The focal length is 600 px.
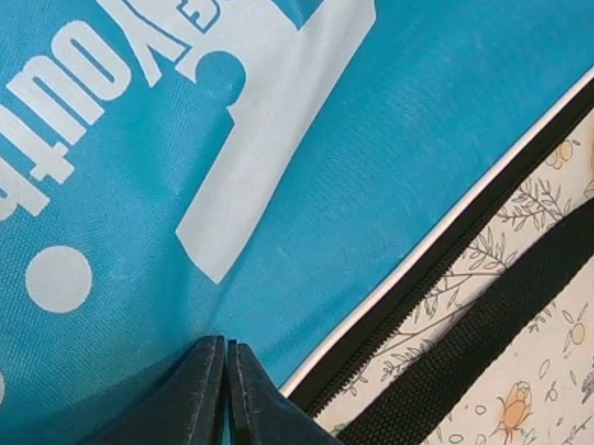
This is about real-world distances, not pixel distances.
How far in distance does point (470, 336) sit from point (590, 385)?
0.087 m

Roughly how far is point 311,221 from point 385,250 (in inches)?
1.12

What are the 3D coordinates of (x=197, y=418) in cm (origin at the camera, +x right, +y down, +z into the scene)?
(-1.6, 3.1, 9.2)

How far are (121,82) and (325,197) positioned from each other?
6.3cm

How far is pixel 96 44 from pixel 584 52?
17.5cm

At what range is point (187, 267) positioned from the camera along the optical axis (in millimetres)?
142

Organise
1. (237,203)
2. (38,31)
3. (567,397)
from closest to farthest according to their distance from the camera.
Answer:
(38,31) → (237,203) → (567,397)

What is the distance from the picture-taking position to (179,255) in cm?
14.0

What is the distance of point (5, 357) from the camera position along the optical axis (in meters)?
0.119

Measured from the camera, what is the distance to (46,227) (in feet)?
0.406

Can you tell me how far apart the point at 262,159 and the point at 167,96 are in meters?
0.029

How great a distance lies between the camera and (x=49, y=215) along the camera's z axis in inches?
4.89

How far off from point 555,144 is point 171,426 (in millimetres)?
192

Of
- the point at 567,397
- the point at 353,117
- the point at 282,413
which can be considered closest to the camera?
the point at 282,413

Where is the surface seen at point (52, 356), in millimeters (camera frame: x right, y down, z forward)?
(-54, 29, 124)

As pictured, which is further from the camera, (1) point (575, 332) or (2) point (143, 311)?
(1) point (575, 332)

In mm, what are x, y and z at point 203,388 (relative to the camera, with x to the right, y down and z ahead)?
(-17, 31, 107)

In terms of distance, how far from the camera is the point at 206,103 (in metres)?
0.144

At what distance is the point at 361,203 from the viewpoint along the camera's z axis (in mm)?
174

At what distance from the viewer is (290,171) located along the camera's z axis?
160 mm

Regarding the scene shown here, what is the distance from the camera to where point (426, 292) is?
0.197 metres

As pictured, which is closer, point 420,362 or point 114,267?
point 114,267
